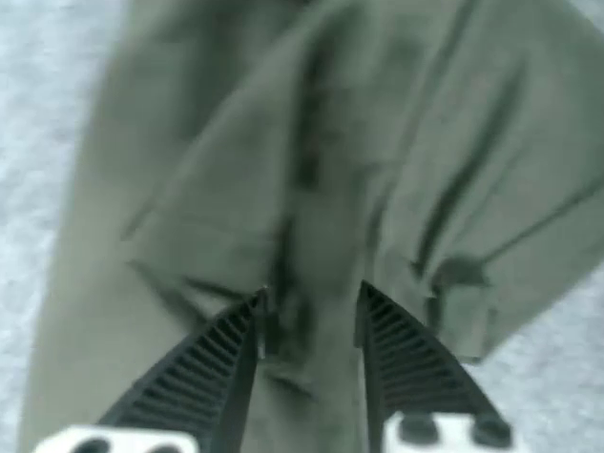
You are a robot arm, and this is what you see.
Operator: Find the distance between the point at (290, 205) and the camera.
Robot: 6.1in
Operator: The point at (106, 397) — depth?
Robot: 7.1in
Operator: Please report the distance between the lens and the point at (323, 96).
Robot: 6.1in
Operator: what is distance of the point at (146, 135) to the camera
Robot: 6.5in
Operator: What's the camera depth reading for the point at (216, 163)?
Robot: 6.2in
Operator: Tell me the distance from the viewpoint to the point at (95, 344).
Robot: 7.0in
